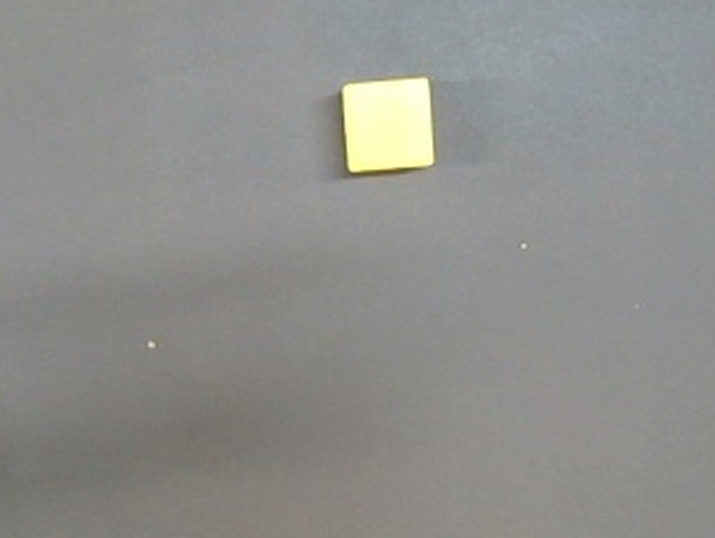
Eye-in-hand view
point column 689, row 388 observed depth (m) = 0.601
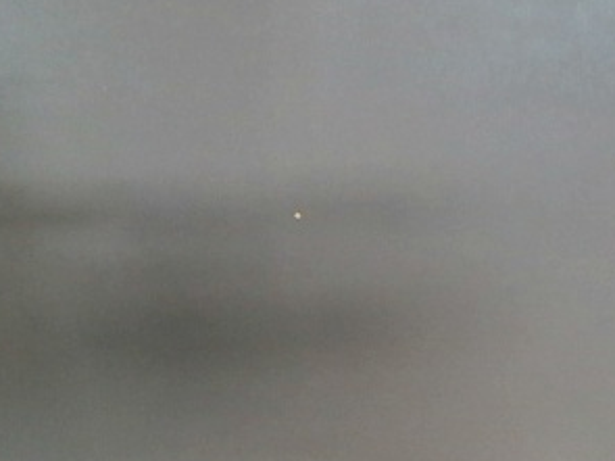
point column 482, row 88 observed depth (m) = 0.581
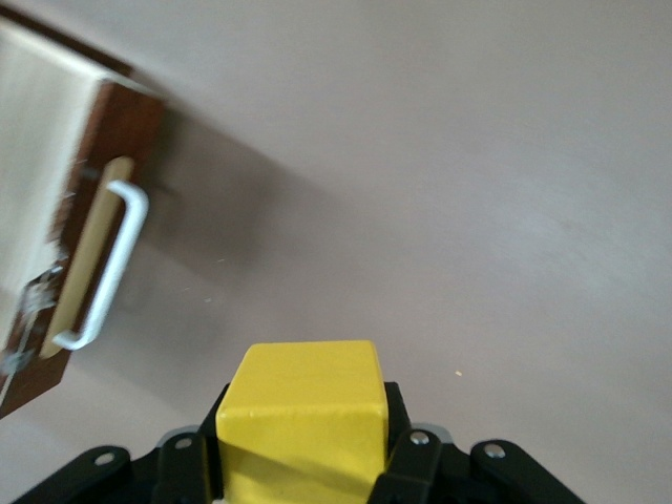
point column 86, row 481 observed depth (m) = 0.097
